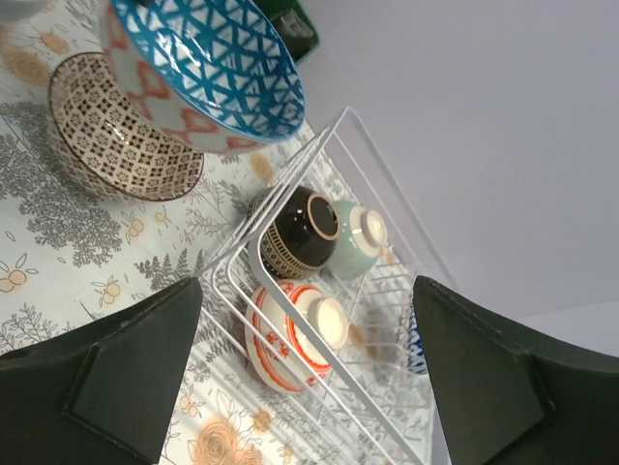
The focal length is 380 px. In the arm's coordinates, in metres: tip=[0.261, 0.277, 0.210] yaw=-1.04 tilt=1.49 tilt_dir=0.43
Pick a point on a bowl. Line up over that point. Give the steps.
Bowl: pixel (205, 67)
Where the gripper would land: (88, 365)
Gap right in the image: about -0.036 m, ignoring height (the point only appears right of the landing spot because of the viewpoint)
Gap up in the image: about 0.156 m
Image right, in the arm's axes = (cos(yaw), sin(yaw)) = (cos(-1.04), sin(-1.04)) = (0.506, -0.862)
Image up, in the arm's axes = (-sin(yaw), cos(yaw)) = (0.862, 0.506)
Move = gap right * image right + gap up * image up = -0.036 * (0.506, -0.862) + 0.156 * (0.862, 0.506) = (0.116, 0.110) m
Goal = tip + move = (0.261, 0.277) + (0.116, 0.110) = (0.377, 0.387) m
Length of the move = sqrt(0.116^2 + 0.110^2) = 0.160 m
Lined up before the move (within 0.02 m)? 0.160 >= 0.02, so no
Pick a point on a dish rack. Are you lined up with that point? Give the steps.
Dish rack: pixel (370, 409)
Where the gripper would land: (88, 365)
Gap right in the image: about 0.181 m
Gap up in the image: about -0.016 m
Image right, in the arm's axes = (cos(yaw), sin(yaw)) = (cos(-1.04), sin(-1.04)) = (0.506, -0.862)
Image up, in the arm's axes = (-sin(yaw), cos(yaw)) = (0.862, 0.506)
Move = gap right * image right + gap up * image up = 0.181 * (0.506, -0.862) + (-0.016) * (0.862, 0.506) = (0.078, -0.164) m
Goal = tip + move = (0.261, 0.277) + (0.078, -0.164) = (0.339, 0.113) m
Length of the move = sqrt(0.078^2 + (-0.164)^2) = 0.182 m
Lined up (within 0.02 m)? 0.182 >= 0.02, so no
